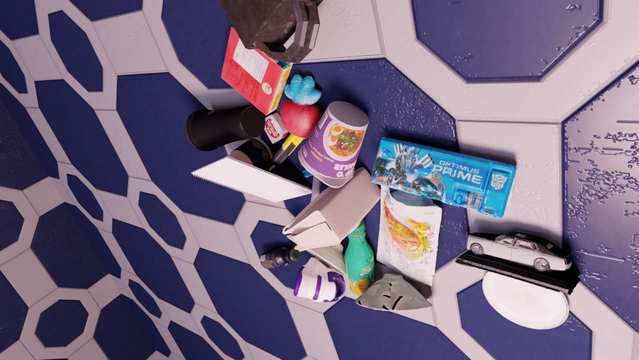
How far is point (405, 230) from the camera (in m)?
0.94
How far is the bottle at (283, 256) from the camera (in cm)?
131.9
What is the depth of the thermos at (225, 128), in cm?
109.5
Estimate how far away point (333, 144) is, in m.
0.83
